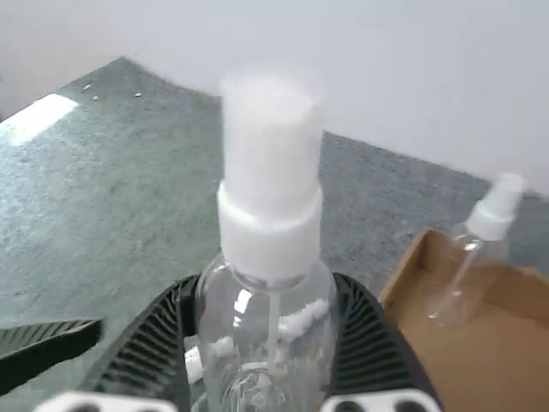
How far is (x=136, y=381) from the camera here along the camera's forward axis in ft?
0.268

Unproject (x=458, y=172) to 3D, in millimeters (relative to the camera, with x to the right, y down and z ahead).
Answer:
(196, -39, 432)

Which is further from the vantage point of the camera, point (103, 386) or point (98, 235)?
point (98, 235)

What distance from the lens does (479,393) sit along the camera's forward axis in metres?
0.284

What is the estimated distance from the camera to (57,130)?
0.513 meters

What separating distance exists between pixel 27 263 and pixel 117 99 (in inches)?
10.42

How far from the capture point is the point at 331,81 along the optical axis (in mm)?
451

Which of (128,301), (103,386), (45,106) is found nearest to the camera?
(103,386)

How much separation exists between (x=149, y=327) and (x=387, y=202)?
34.1 cm

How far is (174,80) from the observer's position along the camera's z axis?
587 mm

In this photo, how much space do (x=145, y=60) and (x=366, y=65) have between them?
0.369 metres

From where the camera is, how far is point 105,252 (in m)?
0.376

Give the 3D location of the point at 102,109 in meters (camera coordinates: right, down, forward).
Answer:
(-0.245, -0.133, 0.530)

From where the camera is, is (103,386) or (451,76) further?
(451,76)

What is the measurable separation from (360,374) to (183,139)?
0.429m

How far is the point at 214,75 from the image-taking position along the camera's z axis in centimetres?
54.1

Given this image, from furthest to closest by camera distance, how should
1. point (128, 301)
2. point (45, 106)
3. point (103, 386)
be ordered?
1. point (45, 106)
2. point (128, 301)
3. point (103, 386)

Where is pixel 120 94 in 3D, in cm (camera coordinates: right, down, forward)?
(-22.9, -15.9, 55.1)

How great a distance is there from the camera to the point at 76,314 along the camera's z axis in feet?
1.111

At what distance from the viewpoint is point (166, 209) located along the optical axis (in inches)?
15.86

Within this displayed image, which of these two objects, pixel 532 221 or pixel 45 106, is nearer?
pixel 532 221

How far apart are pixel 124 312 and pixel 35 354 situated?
0.200 m

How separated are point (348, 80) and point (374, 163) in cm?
9.9
